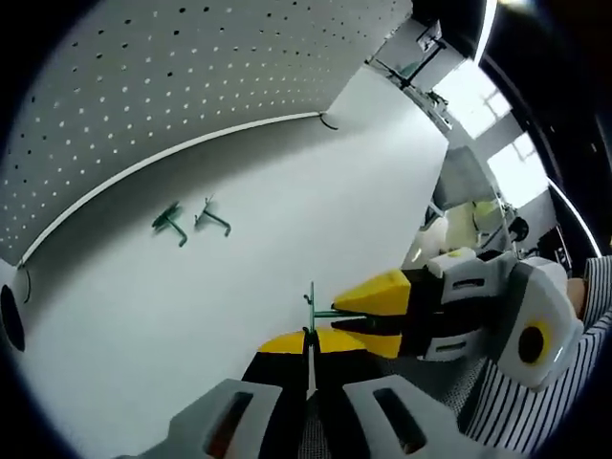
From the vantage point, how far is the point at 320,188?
32.5 centimetres

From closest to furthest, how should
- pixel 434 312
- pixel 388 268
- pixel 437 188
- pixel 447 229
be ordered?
1. pixel 434 312
2. pixel 388 268
3. pixel 437 188
4. pixel 447 229

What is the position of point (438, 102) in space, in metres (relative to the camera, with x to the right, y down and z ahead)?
(2.262, -2.288, 2.384)

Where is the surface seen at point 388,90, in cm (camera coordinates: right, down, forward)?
(53.4, -95.2, 100.1)

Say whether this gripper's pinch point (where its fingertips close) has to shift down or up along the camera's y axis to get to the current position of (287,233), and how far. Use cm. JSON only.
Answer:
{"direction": "up", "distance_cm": 5.2}

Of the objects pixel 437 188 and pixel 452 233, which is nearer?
pixel 437 188

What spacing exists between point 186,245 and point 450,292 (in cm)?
24.8

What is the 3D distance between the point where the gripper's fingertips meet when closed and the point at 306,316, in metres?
0.12

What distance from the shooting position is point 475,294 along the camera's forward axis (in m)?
0.09

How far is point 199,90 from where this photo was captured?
0.564 feet

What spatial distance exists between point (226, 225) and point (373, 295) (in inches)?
7.37

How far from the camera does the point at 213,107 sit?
0.22 metres

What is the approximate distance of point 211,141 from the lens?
266 millimetres

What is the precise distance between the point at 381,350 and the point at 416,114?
1.47 meters

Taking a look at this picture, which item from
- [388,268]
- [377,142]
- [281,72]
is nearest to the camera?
[281,72]

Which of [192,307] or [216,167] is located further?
[216,167]

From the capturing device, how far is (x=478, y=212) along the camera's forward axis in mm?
3249

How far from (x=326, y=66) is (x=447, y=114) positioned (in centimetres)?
399.5

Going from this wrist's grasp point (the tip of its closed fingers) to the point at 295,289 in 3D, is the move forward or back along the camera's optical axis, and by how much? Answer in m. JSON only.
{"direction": "forward", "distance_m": 0.117}

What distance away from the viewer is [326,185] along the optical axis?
33.5cm

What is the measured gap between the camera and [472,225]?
313.0 cm

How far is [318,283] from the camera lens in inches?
10.18

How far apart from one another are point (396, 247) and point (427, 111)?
3.18 meters

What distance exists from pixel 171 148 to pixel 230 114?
103 mm

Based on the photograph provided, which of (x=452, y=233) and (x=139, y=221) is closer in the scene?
(x=139, y=221)

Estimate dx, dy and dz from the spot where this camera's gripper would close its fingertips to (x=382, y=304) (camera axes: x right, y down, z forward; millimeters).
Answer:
(46, -10, -16)

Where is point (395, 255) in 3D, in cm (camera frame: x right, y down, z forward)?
(16.2, 3.8, 34.9)
